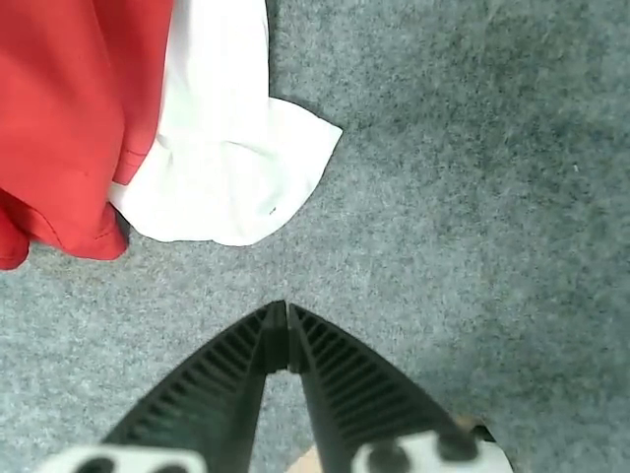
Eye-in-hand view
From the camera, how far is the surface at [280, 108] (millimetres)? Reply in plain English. Measured from the camera, the surface at [280, 108] is 206 millimetres away.
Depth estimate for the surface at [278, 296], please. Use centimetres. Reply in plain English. The distance from the camera to the surface at [278, 296] is 23.3 centimetres.
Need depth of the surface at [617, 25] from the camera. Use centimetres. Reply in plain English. The distance between the lens and the surface at [617, 25] is 19.7 centimetres.
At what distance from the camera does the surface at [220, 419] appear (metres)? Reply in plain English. Measured from the camera, the surface at [220, 419] is 0.081 metres away.
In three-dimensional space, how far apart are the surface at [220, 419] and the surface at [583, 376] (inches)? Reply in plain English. The estimated distance from the surface at [583, 376] to the surface at [220, 419] is 8.9 inches.
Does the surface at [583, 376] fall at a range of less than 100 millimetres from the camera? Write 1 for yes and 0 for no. 0
